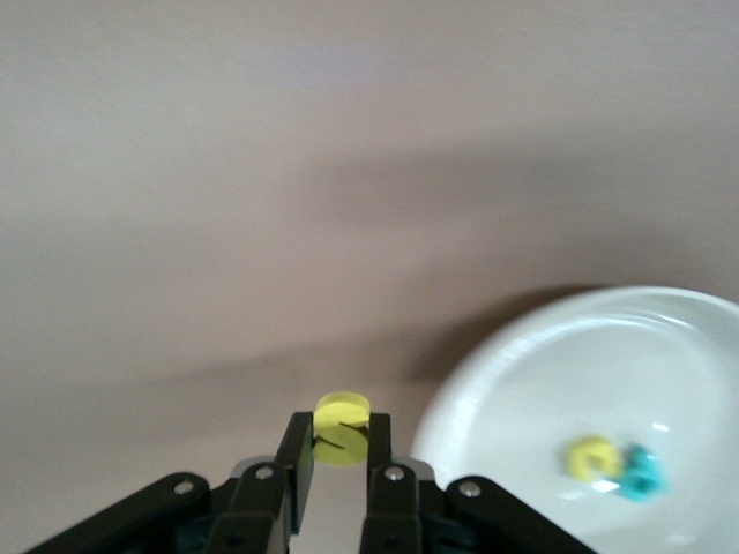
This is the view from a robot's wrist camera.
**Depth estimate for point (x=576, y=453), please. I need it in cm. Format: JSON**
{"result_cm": 24.0}

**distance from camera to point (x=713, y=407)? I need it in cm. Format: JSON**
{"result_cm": 23.5}

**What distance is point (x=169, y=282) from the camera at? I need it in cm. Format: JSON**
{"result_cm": 21.0}

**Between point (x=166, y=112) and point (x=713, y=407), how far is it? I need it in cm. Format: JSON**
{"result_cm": 30.5}

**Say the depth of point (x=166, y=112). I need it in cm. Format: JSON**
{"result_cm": 18.7}

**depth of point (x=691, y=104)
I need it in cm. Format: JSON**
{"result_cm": 19.5}

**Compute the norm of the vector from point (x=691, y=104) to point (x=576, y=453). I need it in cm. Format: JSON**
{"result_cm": 18.0}

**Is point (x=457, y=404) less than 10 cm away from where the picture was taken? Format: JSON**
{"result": false}

